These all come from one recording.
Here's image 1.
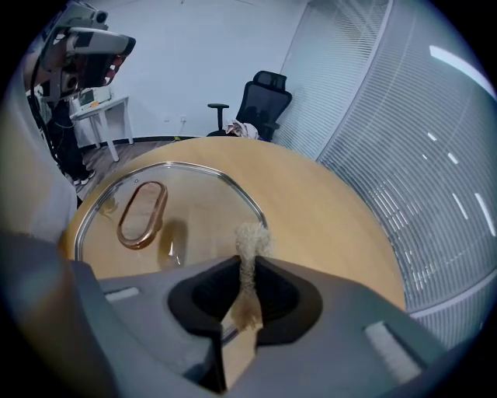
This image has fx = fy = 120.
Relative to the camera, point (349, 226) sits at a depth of 28.0 cm.
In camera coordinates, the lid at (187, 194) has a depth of 19.5 cm.
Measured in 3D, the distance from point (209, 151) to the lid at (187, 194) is 16.4 cm.
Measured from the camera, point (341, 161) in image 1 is 62.0 cm away.
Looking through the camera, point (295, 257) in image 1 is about 18.0 cm away.
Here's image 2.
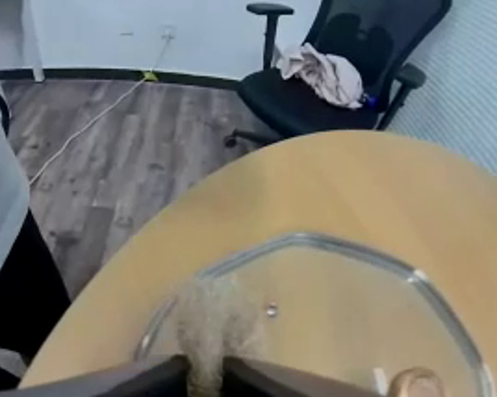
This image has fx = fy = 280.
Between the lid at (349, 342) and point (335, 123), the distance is 98.9 cm.
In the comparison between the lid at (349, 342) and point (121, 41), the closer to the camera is the lid at (349, 342).
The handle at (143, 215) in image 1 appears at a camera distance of 8.6 cm.
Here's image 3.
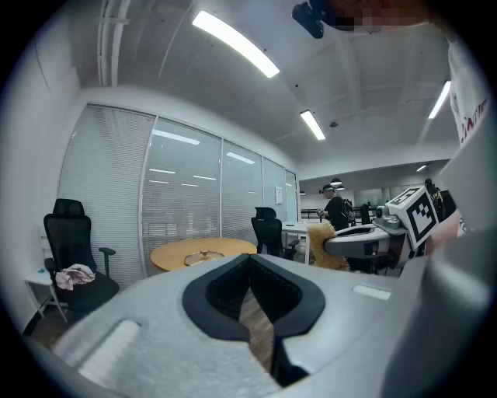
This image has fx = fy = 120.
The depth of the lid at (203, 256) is 83.1 cm.
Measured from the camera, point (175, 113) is 143.7 cm away.
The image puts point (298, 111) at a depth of 254.1 cm.
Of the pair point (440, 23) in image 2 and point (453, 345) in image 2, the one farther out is point (440, 23) in image 2.
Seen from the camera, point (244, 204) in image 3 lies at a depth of 225.5 cm.
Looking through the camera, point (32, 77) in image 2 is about 157.2 cm away.
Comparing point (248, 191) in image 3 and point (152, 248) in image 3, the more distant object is point (248, 191) in image 3.
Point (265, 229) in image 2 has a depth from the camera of 24.5 cm.
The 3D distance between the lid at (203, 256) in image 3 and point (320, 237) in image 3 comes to 89.8 cm.
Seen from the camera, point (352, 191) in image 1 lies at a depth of 46.5 cm.
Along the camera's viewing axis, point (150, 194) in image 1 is 10.1 cm out.
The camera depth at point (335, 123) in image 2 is 106.4 cm.
